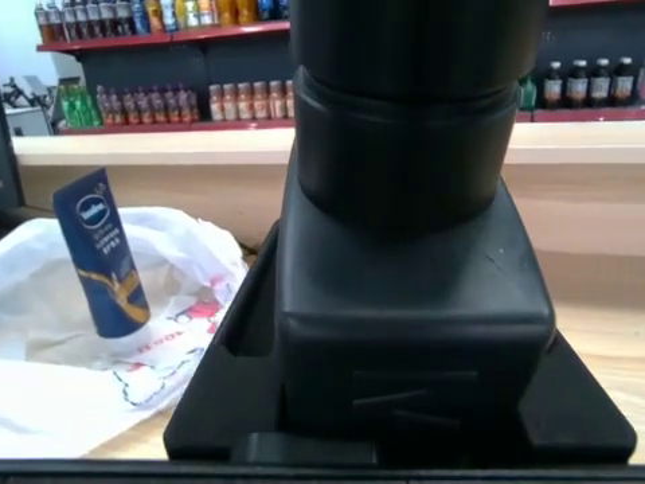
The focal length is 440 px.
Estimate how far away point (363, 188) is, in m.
0.06
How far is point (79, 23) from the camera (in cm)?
201.4
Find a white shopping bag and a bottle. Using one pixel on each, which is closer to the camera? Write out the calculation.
White shopping bag: at (31, 395), depth ≈ 38.5 cm
Bottle: at (599, 82), depth ≈ 168.6 cm
Depths: 38.5 < 168.6
Closer to the camera: white shopping bag
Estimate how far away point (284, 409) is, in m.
0.07
